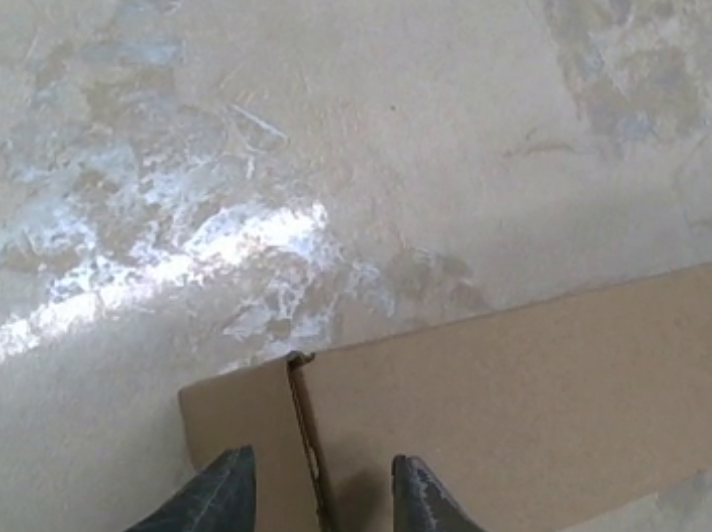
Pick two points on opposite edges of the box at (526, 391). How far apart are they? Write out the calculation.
Actual span ≈ 4.9 cm
Endpoints: (506, 310), (560, 527)
Span in the image = sqrt((560 - 506)^2 + (527 - 310)^2) = 224 px
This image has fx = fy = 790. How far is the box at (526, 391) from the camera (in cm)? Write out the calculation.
Depth = focal length * actual span / span in the image = 790 * 4.9 / 224 = 17.3 cm
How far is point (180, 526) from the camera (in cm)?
10.4
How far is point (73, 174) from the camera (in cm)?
23.1
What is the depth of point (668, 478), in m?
0.189
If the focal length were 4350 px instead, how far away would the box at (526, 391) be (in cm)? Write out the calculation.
Depth = focal length * actual span / span in the image = 4350 * 4.9 / 224 = 95.2 cm
